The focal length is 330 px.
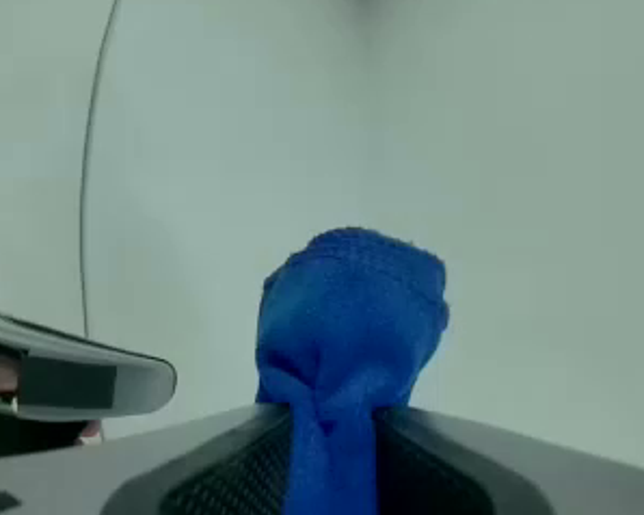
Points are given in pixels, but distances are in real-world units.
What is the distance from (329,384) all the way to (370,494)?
0.141 ft

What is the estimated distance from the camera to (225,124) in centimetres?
72.7

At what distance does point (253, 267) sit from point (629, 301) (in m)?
0.80

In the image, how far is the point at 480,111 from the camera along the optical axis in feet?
2.43

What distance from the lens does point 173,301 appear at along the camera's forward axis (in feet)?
2.14

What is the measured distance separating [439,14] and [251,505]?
48.09 inches

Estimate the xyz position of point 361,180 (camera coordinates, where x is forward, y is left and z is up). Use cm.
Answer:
(101.0, -12.7, 24.3)

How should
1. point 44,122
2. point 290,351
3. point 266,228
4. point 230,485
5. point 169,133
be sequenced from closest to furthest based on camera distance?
1. point 230,485
2. point 290,351
3. point 44,122
4. point 169,133
5. point 266,228

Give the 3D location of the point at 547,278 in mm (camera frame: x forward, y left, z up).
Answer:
(585, -459, -45)

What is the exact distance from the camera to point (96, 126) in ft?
1.80

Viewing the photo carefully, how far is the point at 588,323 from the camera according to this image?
1.690 ft

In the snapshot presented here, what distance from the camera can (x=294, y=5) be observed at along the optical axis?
2.776 feet

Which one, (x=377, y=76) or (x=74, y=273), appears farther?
(x=377, y=76)

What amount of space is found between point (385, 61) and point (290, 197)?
2.020 feet

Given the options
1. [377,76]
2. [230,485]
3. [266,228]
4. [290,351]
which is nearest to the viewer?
[230,485]

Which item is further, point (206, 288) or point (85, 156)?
point (206, 288)

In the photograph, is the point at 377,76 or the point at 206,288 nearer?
the point at 206,288

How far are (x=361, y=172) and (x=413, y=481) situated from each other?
100.0 centimetres

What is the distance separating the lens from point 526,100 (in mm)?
655

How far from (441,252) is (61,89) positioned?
0.91 metres

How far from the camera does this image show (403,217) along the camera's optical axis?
2.870 feet

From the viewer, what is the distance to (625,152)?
49.0cm

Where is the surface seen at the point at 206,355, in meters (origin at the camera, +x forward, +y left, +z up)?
(0.695, 0.258, -0.221)
